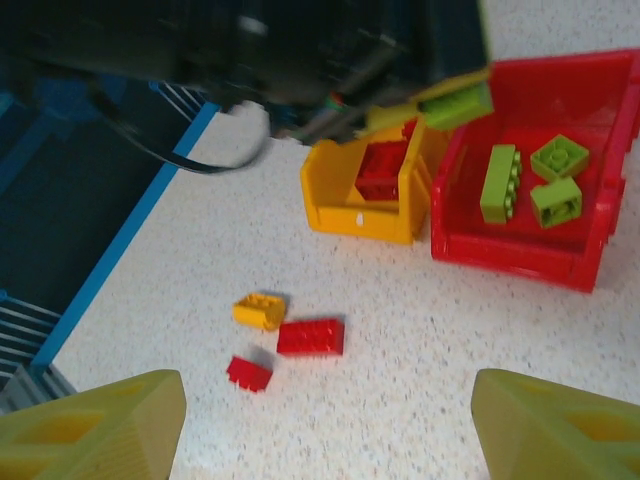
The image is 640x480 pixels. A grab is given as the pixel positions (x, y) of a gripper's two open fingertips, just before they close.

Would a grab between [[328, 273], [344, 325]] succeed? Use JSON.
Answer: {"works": false, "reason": "finger_hits_object"}

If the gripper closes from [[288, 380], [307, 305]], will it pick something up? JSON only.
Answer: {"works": true}

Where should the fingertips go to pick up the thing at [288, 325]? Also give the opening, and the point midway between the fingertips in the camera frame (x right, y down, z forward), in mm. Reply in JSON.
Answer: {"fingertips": [[310, 368], [315, 315]], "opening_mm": 53, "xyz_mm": [-8, 95, 384]}

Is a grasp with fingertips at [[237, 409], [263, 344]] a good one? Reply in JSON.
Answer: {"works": true}

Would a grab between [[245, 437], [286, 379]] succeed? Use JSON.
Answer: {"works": false, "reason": "misses"}

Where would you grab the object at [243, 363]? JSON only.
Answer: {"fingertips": [[242, 399], [263, 355]]}

